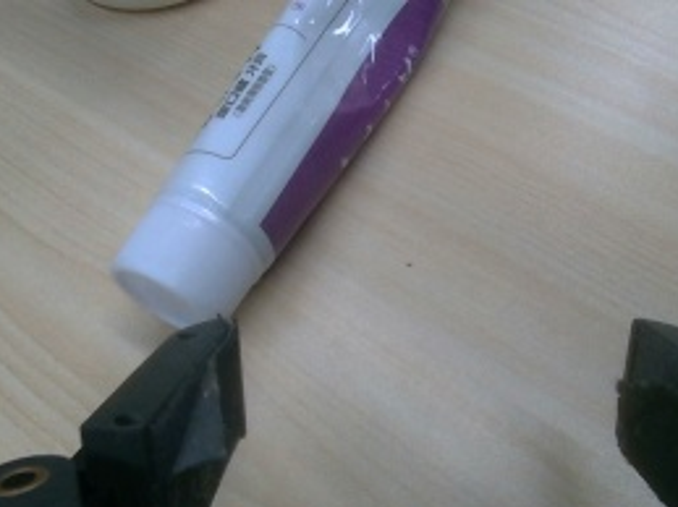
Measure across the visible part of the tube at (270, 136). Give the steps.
True span ~ 3.2 cm
Opposite edges: (223, 103), (334, 181)
Span in pixels = sqrt((334 - 223)**2 + (181 - 103)**2) = 136 px
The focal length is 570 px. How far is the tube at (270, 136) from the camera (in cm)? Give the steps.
Depth = focal length * true span / span in pixels = 570 * 3.2 / 136 = 13.4 cm
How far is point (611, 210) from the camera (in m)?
0.15
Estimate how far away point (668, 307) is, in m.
0.14
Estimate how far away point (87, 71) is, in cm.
18.4
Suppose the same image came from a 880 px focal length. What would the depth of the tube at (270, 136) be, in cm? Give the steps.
Depth = focal length * true span / span in pixels = 880 * 3.2 / 136 = 20.7 cm
